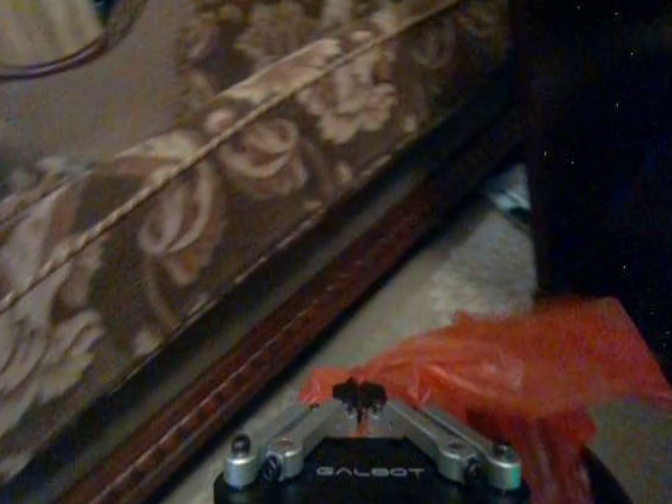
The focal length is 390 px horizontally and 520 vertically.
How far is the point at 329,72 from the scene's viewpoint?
0.73m

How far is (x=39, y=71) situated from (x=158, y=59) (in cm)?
35.7

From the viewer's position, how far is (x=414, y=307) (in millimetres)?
915

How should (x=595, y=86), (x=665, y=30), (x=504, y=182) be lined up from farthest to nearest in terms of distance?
1. (x=504, y=182)
2. (x=595, y=86)
3. (x=665, y=30)

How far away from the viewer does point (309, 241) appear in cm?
80.5

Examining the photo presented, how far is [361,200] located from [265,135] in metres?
0.28

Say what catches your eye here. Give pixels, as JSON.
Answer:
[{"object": "bag", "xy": [513, 357]}]

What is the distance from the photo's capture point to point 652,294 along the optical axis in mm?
518

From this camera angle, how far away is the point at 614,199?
1.700 feet

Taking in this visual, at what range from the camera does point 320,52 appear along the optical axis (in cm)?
75.2

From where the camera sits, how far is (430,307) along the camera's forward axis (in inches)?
35.08

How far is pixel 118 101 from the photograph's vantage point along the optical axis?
4.278ft

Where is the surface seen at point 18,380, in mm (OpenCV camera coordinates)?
(-402, 122, 491)

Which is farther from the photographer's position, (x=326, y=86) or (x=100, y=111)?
(x=100, y=111)

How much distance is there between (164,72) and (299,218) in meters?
0.96

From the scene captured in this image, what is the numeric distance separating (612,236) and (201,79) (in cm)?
110.4

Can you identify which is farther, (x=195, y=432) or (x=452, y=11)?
(x=452, y=11)

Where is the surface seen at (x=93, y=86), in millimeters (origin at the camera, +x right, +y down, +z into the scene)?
(-802, -411, 1299)
